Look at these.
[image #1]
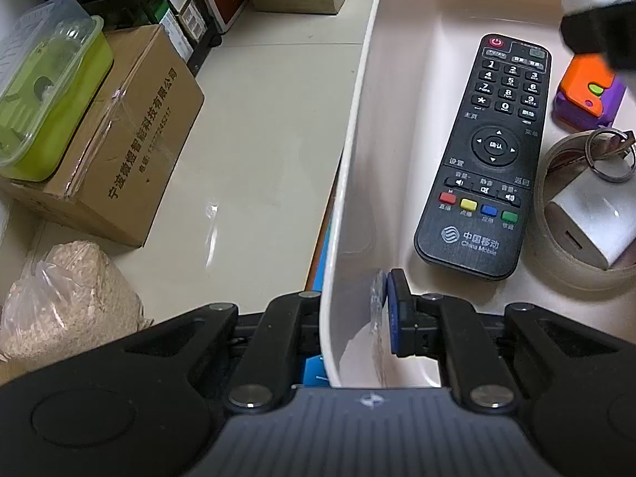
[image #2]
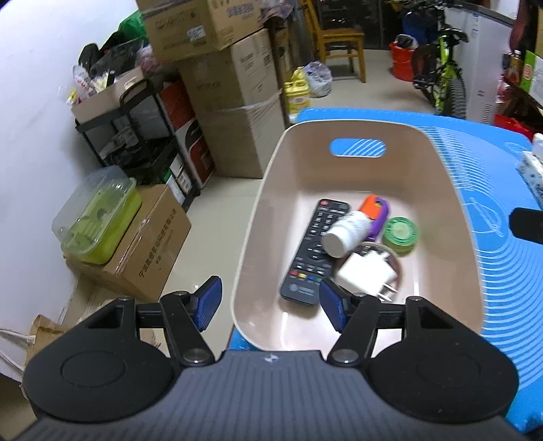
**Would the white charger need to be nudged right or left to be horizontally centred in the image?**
Left.

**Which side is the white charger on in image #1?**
Right.

